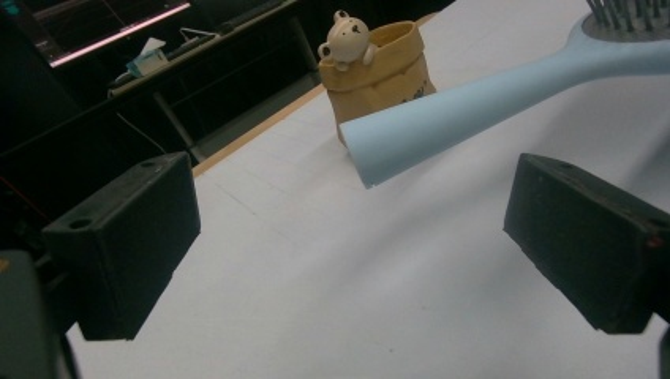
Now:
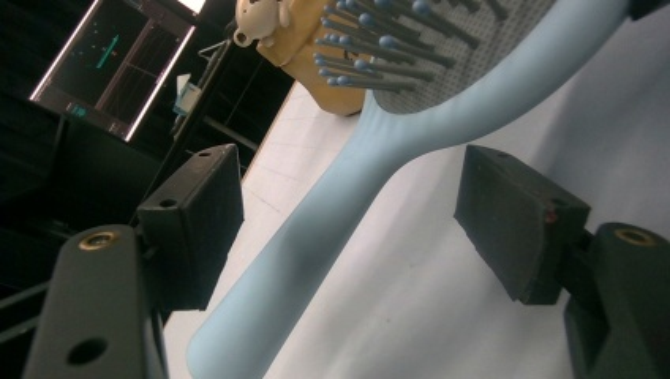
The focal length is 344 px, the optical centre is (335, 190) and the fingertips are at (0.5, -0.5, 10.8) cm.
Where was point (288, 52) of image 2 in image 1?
[351, 84]
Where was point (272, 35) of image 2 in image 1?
[349, 64]
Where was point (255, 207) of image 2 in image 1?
[219, 199]
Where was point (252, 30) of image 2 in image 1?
[337, 51]
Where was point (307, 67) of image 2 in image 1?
[358, 103]
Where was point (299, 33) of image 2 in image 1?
[371, 75]
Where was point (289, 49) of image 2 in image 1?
[354, 82]
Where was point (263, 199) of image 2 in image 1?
[232, 195]
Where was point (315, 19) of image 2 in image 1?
[390, 72]
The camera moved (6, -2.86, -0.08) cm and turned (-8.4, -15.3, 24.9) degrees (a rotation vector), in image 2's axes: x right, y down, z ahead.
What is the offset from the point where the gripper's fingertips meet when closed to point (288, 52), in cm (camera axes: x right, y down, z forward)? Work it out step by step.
Match in image 1: (351, 84)
Lens distortion: small
Without the rotation = (351, 84) rotated by (8.4, 15.3, -24.9) degrees = (384, 5)
Shift in x = 384 - 288 = 96 px
Pixels from centre = 384 - 335 = 49 px
Depth = (focal length * move right - pixels from centre * move ahead) / shift = (344 * 6 - 49 * (-0.08)) / 96 = (2064 - (-3.92)) / 96 = 2067.92 / 96 = 21.5 cm
Right of the camera = (x - centre x) * depth / focal length = (288 - 335) * 21.5 / 344 = -2.9 cm
Down from the camera = (y - centre y) * depth / focal length = (52 - 190) * 21.5 / 344 = -8.6 cm
From the fingertips = (right, down, depth) - fingertips = (-2.9, -8.6, 21.5) - (0.5, -0.5, 10.8) = (-3.4, -8.1, 10.7) cm
Would closing now pinch that exact spot? no
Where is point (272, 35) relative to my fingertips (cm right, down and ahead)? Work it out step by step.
Match in image 1: (349, 64)
Lens distortion: small
Without the rotation = (349, 64) rotated by (8.4, 15.3, -24.9) degrees = (373, -14)
Shift in x = 373 - 272 = 101 px
Pixels from centre = 373 - 335 = 38 px
Depth = (focal length * move right - pixels from centre * move ahead) / shift = (344 * 6 - 38 * (-0.08)) / 101 = (2064 - (-3.04)) / 101 = 2067.04 / 101 = 20.5 cm
Right of the camera = (x - centre x) * depth / focal length = (272 - 335) * 20.5 / 344 = -3.8 cm
Down from the camera = (y - centre y) * depth / focal length = (35 - 190) * 20.5 / 344 = -9.2 cm
From the fingertips = (right, down, depth) - fingertips = (-3.8, -9.2, 20.5) - (0.5, -0.5, 10.8) = (-4.3, -8.7, 9.7) cm
Would closing now pinch that exact spot? no
